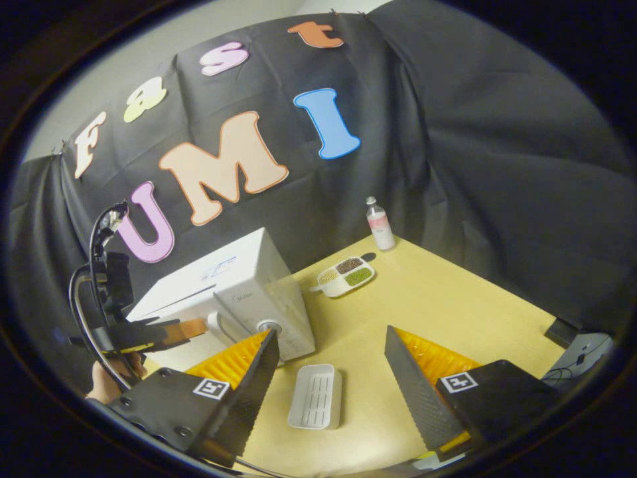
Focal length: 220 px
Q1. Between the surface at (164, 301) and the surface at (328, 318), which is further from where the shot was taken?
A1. The surface at (328, 318).

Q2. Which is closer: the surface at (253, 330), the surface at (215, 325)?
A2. The surface at (215, 325).

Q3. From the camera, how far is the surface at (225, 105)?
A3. About 510 millimeters.

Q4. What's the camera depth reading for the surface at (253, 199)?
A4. About 650 millimeters.

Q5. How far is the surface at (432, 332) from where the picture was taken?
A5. About 320 millimeters.

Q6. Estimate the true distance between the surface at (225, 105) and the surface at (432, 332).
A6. About 891 millimeters.

